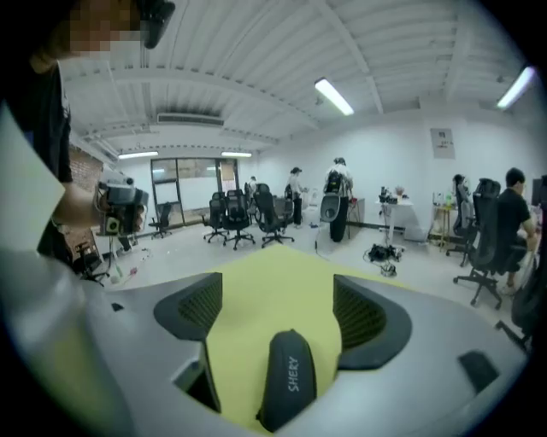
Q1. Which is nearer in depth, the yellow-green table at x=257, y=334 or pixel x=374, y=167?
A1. yellow-green table at x=257, y=334

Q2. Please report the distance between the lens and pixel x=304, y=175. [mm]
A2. 4044

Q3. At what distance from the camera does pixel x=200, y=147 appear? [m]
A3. 4.428

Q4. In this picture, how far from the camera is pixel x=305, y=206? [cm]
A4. 394.7

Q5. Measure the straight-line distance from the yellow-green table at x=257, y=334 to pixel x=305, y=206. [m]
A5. 3.894

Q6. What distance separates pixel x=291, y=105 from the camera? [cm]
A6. 242.9

